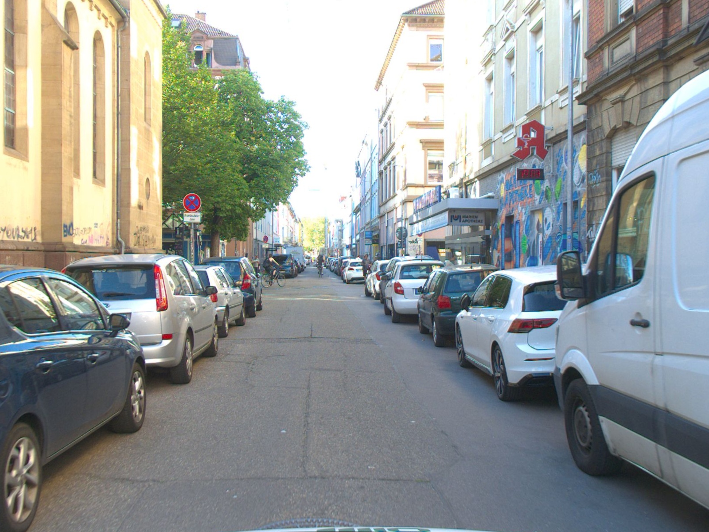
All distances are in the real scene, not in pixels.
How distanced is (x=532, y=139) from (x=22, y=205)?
478 inches

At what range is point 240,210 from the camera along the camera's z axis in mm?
38453

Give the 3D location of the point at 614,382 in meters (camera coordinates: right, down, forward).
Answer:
(1.79, 0.76, 4.97)

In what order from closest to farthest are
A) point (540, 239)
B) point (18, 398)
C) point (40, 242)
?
point (18, 398)
point (40, 242)
point (540, 239)

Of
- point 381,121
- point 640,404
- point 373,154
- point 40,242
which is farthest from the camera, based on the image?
point 373,154

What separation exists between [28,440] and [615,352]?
3722mm

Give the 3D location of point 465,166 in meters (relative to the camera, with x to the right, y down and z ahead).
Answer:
(4.33, -3.71, 28.13)

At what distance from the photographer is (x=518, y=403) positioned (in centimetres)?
794

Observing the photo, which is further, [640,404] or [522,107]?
[522,107]

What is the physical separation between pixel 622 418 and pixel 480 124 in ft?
71.8

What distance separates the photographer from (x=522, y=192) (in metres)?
20.9

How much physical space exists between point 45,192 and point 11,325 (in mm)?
14030

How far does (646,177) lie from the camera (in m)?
4.47

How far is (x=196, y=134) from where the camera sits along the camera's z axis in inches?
1122

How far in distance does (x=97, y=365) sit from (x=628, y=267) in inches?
151

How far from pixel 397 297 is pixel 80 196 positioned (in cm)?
926

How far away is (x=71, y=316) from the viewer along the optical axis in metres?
4.99

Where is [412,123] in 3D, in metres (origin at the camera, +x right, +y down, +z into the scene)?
(3.66, -8.59, 45.48)

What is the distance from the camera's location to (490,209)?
24.3m

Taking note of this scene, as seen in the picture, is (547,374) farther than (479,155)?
No

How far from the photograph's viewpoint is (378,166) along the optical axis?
6674 cm

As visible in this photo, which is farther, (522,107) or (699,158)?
(522,107)

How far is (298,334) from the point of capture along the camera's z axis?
14265 millimetres
